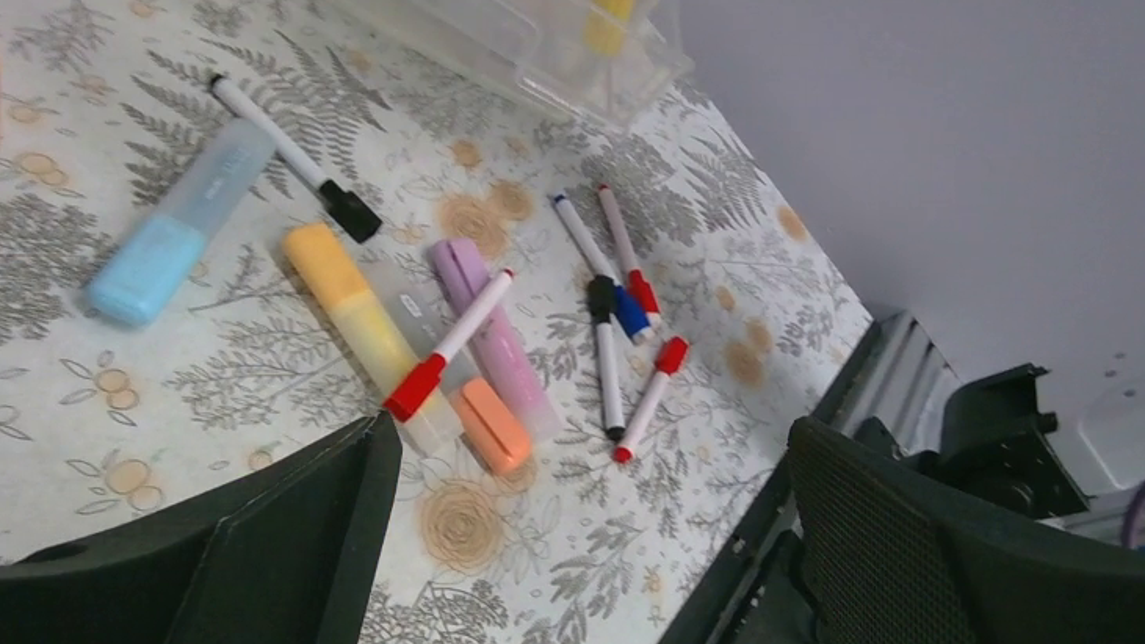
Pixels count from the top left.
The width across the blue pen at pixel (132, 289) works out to 2.4 cm.
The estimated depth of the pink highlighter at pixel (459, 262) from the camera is 34.8 cm.
